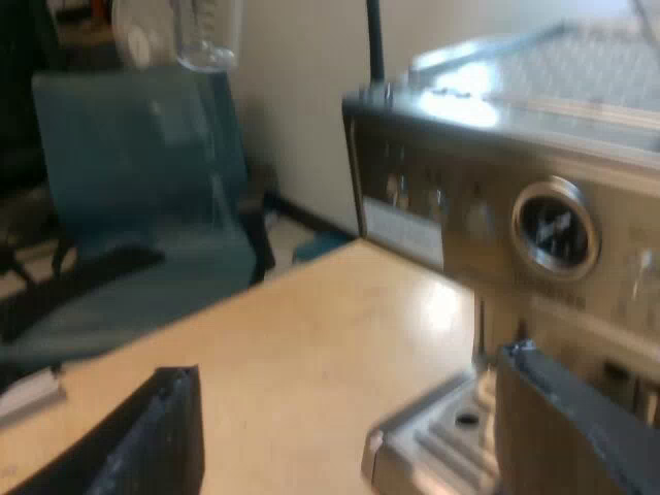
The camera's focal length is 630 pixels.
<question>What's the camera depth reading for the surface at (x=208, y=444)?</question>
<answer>approx. 58.6 centimetres</answer>
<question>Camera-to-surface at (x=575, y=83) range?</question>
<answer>approx. 33.0 centimetres</answer>
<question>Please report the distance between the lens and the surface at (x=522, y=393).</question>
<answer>approx. 10.2 centimetres</answer>
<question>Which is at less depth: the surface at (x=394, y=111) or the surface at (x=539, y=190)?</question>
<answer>the surface at (x=539, y=190)</answer>
